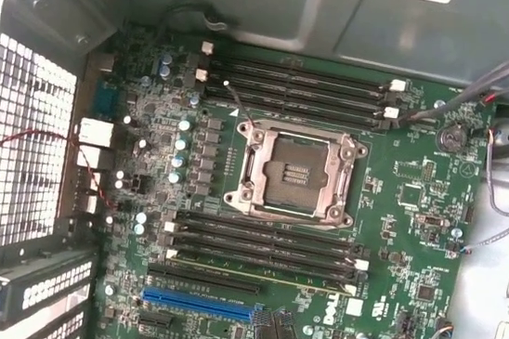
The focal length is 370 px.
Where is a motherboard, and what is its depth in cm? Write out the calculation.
Position in the image: (275, 185)
Opposite edges: (115, 208), (460, 257)
Apparent span = √((460 − 115)² + (257 − 208)²) = 348 px
True span ≈ 27.5 cm
Distance = focal length × true span ÷ apparent span = 370 × 27.5 ÷ 348 = 29.2 cm
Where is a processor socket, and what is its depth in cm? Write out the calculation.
Position in the image: (297, 166)
Opposite edges: (242, 165), (348, 184)
Apparent span = √((348 − 242)² + (184 − 165)²) = 108 px
True span ≈ 8.4 cm
Distance = focal length × true span ÷ apparent span = 370 × 8.4 ÷ 108 = 28.8 cm
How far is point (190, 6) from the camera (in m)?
0.243
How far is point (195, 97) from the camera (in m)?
0.282
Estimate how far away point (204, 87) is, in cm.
27.3
